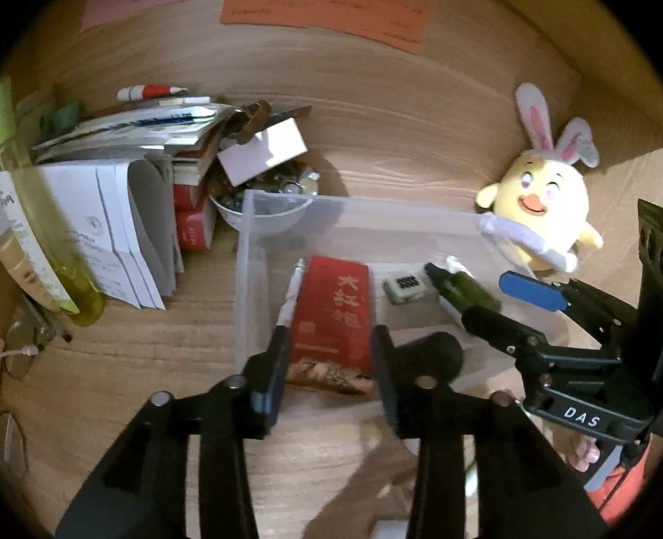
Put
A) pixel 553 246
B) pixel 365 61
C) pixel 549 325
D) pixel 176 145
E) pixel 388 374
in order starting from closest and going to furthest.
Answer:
pixel 388 374
pixel 176 145
pixel 549 325
pixel 365 61
pixel 553 246

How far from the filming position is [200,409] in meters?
0.070

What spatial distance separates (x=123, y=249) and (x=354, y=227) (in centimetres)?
18.6

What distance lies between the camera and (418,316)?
0.748ft

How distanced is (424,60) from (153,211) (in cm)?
30.3

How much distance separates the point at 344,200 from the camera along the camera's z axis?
0.666ft

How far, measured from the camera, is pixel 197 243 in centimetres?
21.2

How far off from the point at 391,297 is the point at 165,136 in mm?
220

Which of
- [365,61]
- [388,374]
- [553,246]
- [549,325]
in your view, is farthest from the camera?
[553,246]

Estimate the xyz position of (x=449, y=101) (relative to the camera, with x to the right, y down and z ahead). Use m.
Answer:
(0.146, -0.208, 0.246)

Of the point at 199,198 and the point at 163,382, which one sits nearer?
the point at 163,382

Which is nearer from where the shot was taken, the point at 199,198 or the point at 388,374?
the point at 388,374

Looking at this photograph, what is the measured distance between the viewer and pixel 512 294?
0.538 feet

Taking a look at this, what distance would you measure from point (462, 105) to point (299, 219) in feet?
0.854

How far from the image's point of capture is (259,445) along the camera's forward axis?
136 millimetres

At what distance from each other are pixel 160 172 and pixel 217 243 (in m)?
0.110

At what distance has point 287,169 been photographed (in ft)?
0.794

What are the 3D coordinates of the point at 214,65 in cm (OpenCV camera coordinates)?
(-11.6, -20.1, 17.6)

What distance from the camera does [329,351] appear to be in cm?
15.5

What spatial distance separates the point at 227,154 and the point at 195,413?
19.2 centimetres

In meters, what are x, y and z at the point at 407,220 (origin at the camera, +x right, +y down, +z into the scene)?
(0.071, -0.045, 0.231)

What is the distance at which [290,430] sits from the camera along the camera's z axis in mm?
148

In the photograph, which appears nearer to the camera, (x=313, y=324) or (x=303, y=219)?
(x=313, y=324)
